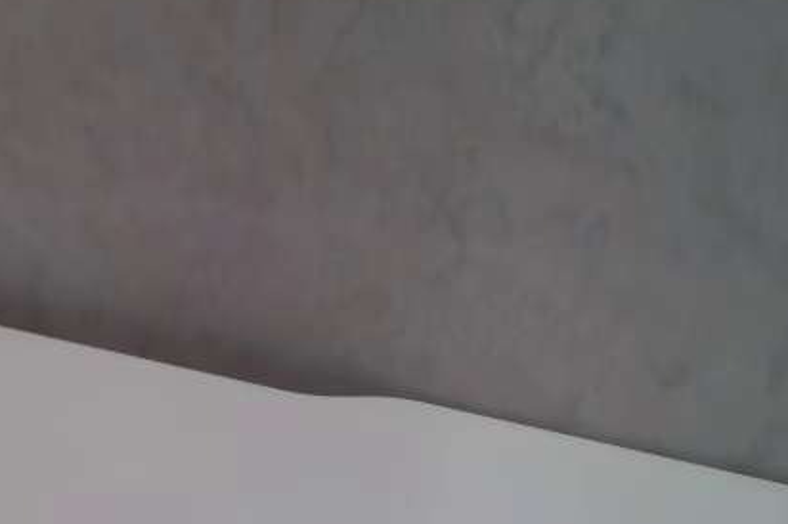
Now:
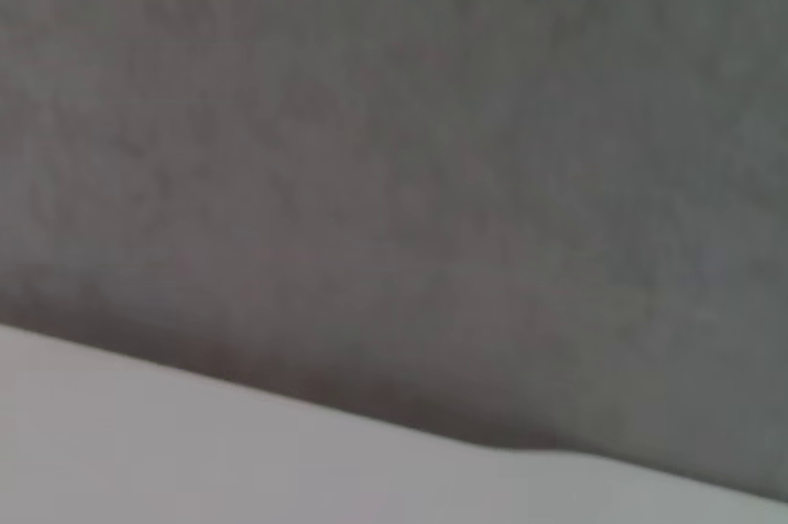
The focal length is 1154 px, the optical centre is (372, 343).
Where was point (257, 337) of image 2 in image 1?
[76, 288]
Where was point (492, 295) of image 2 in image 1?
[307, 243]
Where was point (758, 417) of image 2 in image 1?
[558, 357]
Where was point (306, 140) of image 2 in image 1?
[118, 88]
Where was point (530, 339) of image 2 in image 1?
[345, 286]
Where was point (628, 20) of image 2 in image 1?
out of view
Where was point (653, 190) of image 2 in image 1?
[454, 138]
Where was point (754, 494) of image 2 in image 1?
[557, 431]
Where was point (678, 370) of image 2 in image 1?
[483, 313]
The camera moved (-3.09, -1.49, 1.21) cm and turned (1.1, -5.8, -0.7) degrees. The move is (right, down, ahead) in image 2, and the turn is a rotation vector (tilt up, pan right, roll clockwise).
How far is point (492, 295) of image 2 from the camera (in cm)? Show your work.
In image 1: (307, 243)
Lens distortion: small
Without the rotation = (307, 243) rotated by (-1.1, 5.8, 0.7) degrees = (425, 265)
Disparity in x = 425 − 492 = -67 px
Pixels from centre = 425 − 372 = 53 px
Depth = (focal length × move right − pixels from centre × move ahead) / disparity = (1154 × (-3.09) − 53 × 1.21) / (-67) = (-3565.86 − 64.13) / (-67) = -3629.99 / (-67) = 54.2 cm
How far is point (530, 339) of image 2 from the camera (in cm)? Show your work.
In image 1: (345, 286)
Lens distortion: small
Without the rotation = (345, 286) rotated by (-1.1, 5.8, 0.7) degrees = (463, 308)
Disparity in x = 463 − 530 = -67 px
Pixels from centre = 463 − 372 = 91 px
Depth = (focal length × move right − pixels from centre × move ahead) / disparity = (1154 × (-3.09) − 91 × 1.21) / (-67) = (-3565.86 − 110.11) / (-67) = -3675.97 / (-67) = 54.9 cm
